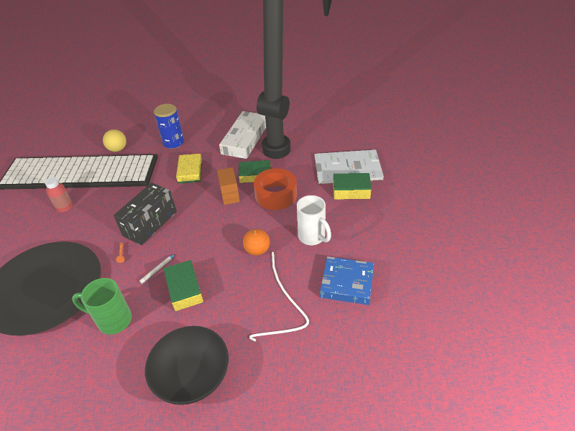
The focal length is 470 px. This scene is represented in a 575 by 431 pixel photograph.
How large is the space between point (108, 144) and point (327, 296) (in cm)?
81.6

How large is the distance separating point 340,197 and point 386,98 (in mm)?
517

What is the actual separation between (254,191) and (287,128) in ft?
0.98

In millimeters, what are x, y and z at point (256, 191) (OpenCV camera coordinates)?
(-81, -62, 1230)

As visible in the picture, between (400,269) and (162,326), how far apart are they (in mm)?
543

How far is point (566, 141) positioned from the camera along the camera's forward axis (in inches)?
54.40

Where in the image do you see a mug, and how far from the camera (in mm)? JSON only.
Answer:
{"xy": [312, 223], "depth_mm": 1094}

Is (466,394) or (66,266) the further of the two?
(66,266)

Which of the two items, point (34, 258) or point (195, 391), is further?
point (34, 258)

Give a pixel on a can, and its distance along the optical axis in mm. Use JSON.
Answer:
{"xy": [169, 126], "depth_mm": 1382}

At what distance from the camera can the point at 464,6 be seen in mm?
2072

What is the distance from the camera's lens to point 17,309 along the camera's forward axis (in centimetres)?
105.1

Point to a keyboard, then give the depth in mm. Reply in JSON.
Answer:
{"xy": [80, 171], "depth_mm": 1361}

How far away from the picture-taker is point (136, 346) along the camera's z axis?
97.7 cm

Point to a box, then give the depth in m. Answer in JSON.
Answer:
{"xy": [243, 135], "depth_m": 1.413}

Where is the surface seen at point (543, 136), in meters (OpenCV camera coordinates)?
(0.760, -0.236, 1.406)

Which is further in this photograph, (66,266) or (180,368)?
(66,266)

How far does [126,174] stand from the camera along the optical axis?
134.4 centimetres

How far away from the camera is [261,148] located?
142.6 cm

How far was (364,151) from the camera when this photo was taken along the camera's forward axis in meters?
1.38

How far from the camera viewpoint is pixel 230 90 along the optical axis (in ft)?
5.46
